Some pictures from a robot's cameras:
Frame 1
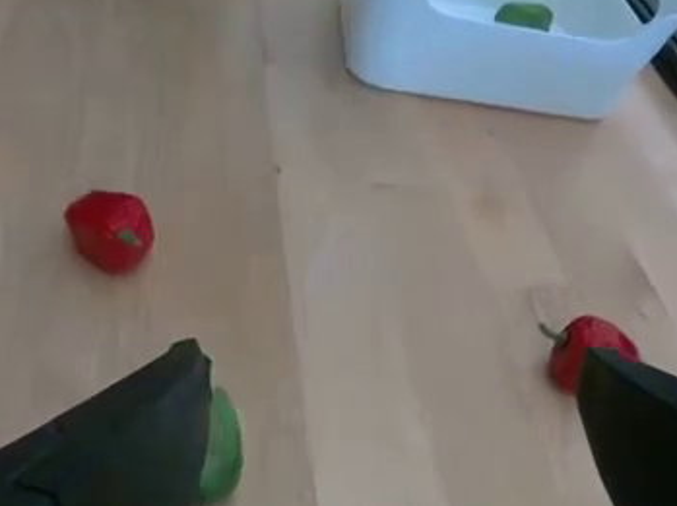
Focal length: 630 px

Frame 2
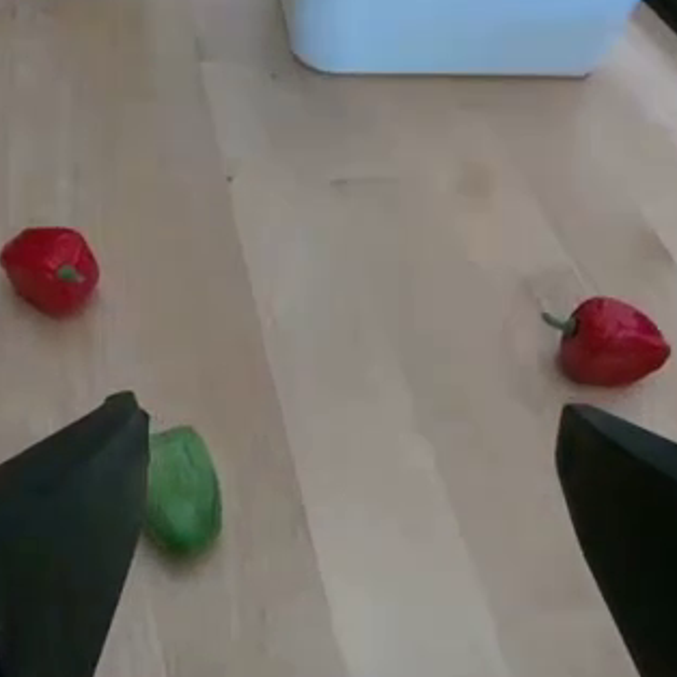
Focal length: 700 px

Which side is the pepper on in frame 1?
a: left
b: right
a
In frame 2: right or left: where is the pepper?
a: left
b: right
b
